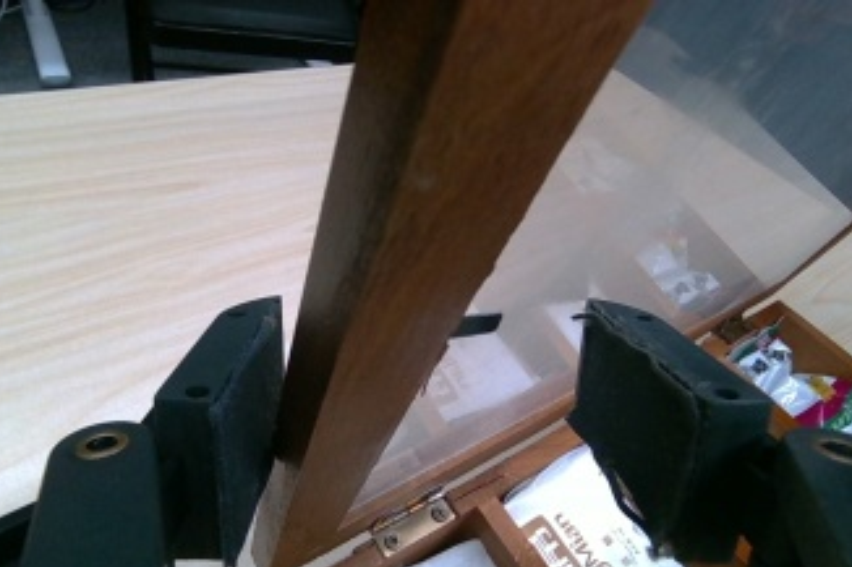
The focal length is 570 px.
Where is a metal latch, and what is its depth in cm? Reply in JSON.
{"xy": [427, 516], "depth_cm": 15.8}
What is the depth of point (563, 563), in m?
0.172
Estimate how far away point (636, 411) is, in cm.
8.2
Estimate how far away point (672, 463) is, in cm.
7.4
